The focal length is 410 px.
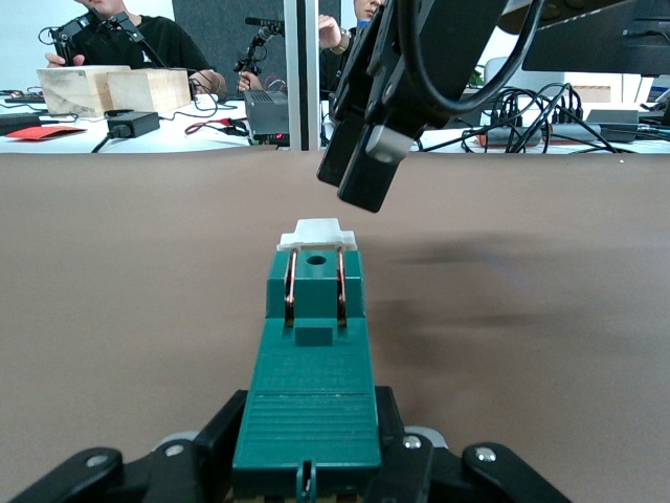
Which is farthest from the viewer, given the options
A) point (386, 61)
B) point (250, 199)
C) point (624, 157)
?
point (624, 157)

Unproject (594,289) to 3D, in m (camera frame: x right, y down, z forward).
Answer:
(0.158, 0.021, 0.248)

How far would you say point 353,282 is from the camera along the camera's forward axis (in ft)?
0.551

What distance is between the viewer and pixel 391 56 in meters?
0.180

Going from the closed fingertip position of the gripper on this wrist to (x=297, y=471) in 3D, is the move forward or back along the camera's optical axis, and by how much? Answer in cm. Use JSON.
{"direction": "back", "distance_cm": 5.4}

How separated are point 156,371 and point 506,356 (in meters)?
0.162

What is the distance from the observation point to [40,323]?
0.703ft

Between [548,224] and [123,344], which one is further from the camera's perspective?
[548,224]

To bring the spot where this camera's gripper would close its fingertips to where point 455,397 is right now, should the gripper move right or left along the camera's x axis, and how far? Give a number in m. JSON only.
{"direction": "right", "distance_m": 0.060}

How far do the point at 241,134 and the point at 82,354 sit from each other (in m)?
0.537

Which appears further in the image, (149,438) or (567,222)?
(567,222)

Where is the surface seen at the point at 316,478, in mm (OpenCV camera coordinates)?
(-6, 61, 111)

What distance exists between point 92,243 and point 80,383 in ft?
0.526

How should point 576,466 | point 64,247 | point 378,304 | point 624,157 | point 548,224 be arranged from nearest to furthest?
point 576,466
point 378,304
point 64,247
point 548,224
point 624,157

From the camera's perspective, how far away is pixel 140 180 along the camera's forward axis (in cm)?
44.7

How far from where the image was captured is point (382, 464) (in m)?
0.111

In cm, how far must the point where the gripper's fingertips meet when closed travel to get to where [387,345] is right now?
5.3

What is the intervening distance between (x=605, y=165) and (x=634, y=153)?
107 mm

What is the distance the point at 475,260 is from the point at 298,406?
7.62 inches

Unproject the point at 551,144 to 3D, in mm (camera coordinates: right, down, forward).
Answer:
(354, -186, 669)

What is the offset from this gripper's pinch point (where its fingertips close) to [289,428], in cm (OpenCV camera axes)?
(-0.4, -1.1, -4.3)

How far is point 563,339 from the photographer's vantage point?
20.5cm

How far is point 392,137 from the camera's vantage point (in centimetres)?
18.1

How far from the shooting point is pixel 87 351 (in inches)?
7.63

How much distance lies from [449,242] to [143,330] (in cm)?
21.5

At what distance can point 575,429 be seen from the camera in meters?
0.155

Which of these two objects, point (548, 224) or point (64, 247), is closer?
point (64, 247)
